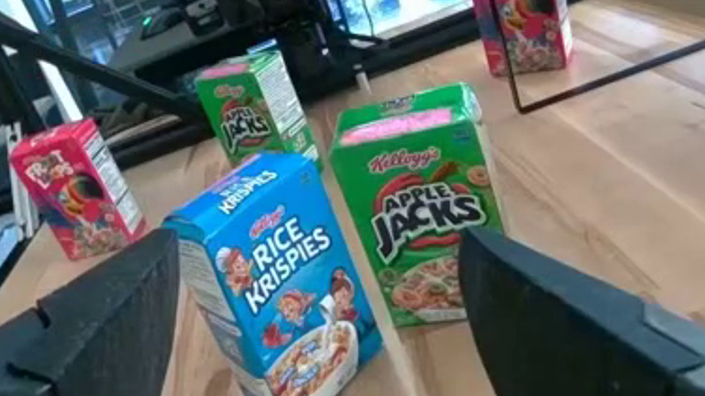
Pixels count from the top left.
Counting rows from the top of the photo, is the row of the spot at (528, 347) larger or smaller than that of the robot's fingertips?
larger

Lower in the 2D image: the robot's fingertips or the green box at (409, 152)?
the robot's fingertips

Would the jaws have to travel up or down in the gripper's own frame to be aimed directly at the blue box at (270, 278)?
down

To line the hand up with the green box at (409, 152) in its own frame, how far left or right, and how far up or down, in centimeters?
5.7 to the right, then 4.9 down

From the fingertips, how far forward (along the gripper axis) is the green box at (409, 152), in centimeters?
17.7

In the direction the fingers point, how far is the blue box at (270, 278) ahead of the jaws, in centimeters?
15.1

